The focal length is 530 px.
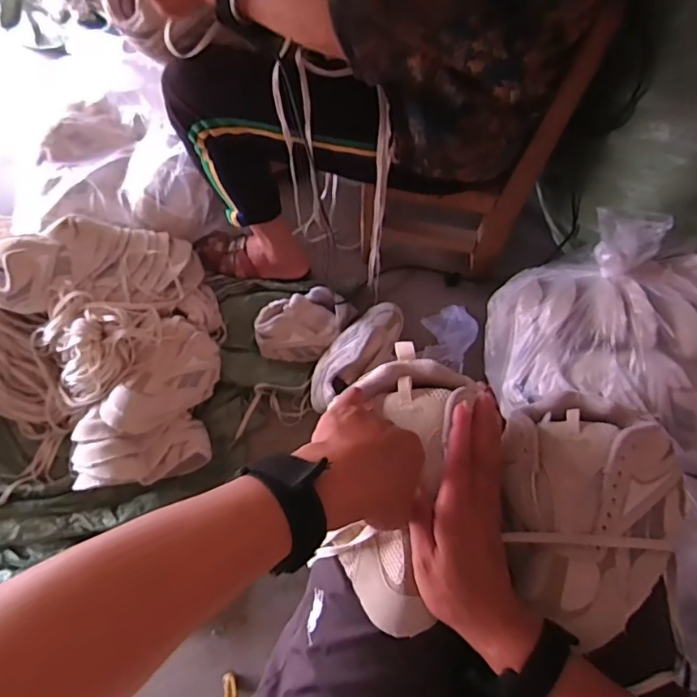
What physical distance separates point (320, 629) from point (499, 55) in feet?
2.222

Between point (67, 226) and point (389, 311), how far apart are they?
58.7 centimetres

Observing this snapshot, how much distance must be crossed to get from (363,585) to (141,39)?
0.743 metres

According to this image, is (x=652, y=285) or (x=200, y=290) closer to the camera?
(x=652, y=285)

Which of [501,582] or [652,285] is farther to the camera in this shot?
[652,285]

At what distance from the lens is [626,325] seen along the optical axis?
0.735 m

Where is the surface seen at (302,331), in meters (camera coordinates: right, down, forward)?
(-0.090, -0.033, 1.036)

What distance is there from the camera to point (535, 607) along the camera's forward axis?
1.384 feet

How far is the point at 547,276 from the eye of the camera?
867mm

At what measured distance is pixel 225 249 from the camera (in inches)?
43.67

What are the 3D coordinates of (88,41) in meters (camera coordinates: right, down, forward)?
(-0.666, -0.785, 1.378)

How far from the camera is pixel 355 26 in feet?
1.742

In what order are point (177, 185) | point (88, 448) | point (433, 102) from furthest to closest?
1. point (177, 185)
2. point (88, 448)
3. point (433, 102)

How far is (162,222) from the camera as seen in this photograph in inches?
41.99

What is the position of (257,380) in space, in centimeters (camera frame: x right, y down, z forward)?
(-17.2, 6.0, 100.9)

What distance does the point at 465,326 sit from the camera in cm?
109.9

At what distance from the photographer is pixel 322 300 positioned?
1031mm

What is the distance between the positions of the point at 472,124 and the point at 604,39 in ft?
0.575

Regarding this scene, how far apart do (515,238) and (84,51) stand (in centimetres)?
119.1

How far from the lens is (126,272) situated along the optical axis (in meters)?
0.932

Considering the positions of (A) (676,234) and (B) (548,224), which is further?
(B) (548,224)

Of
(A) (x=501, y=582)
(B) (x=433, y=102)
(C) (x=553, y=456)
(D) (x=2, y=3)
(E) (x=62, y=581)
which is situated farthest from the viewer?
(D) (x=2, y=3)

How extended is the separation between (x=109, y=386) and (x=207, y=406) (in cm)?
20.7
